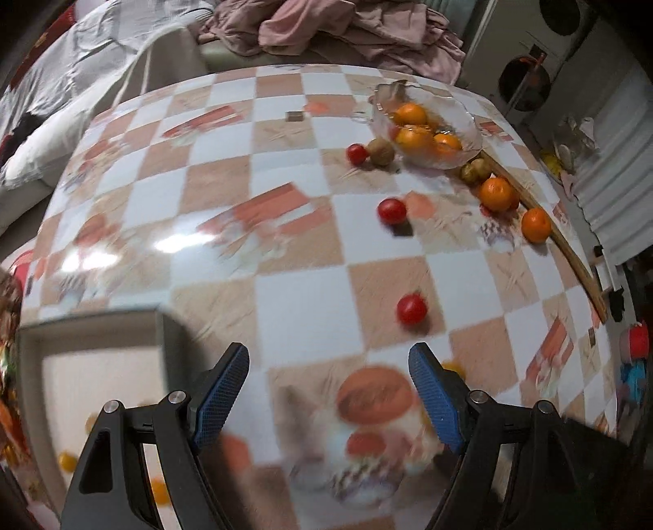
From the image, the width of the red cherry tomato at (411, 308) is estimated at 0.021 meters.
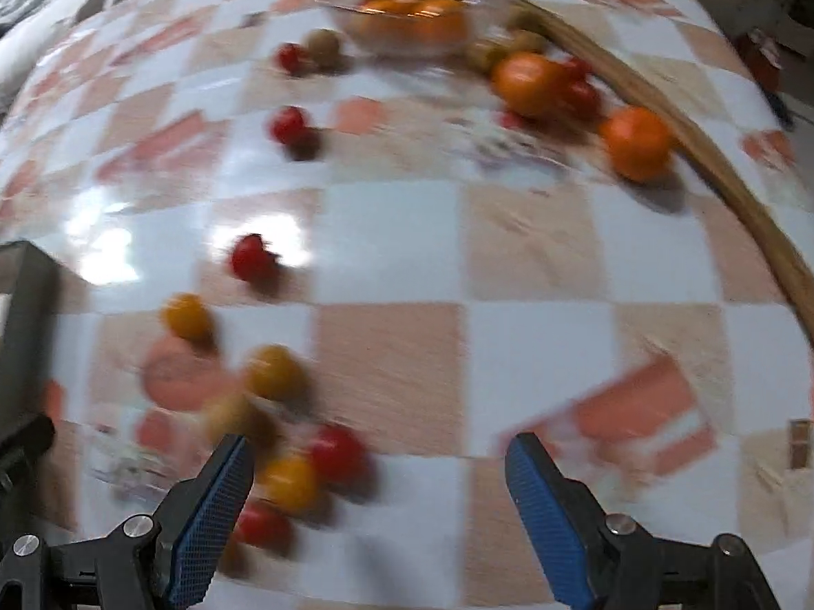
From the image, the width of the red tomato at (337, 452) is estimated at 0.021 meters.
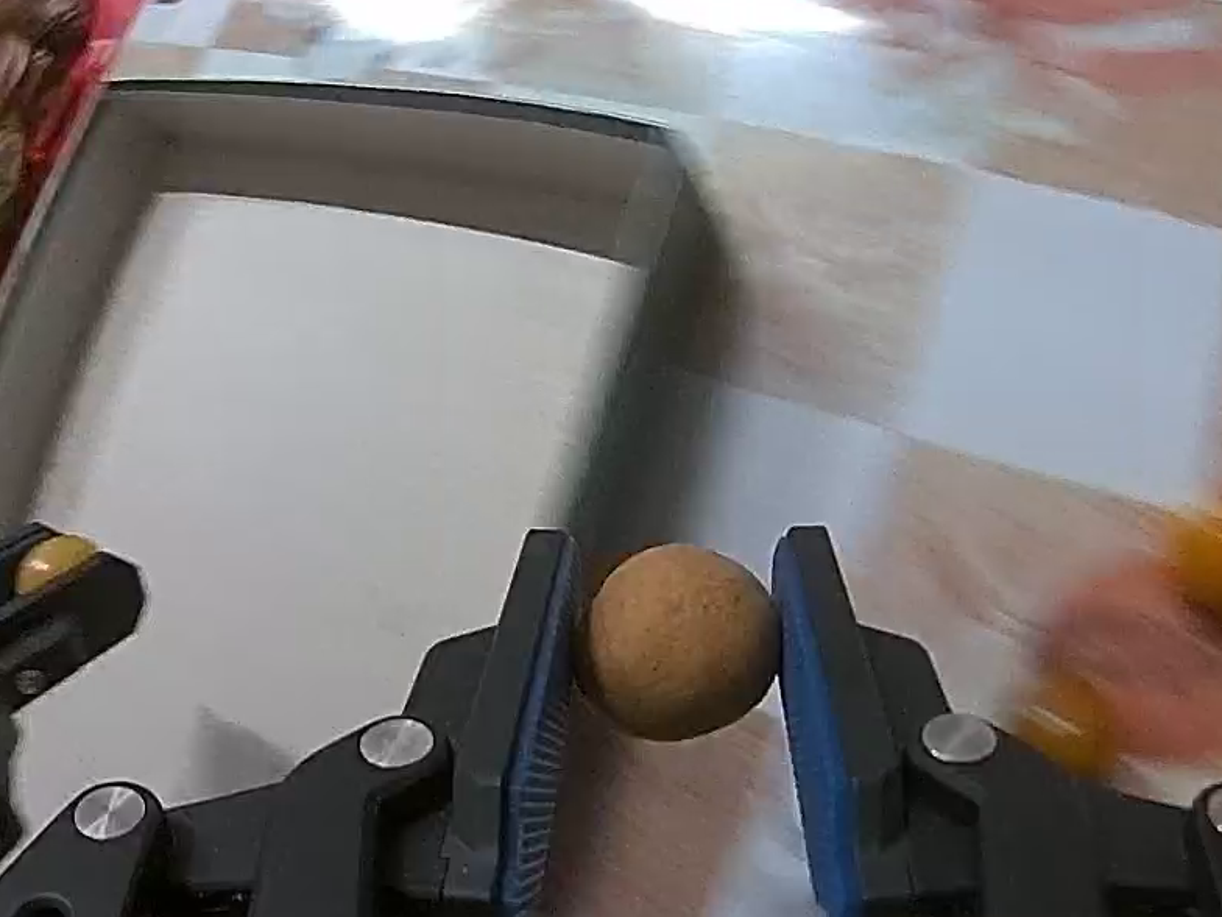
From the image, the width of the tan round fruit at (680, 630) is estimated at 0.023 meters.
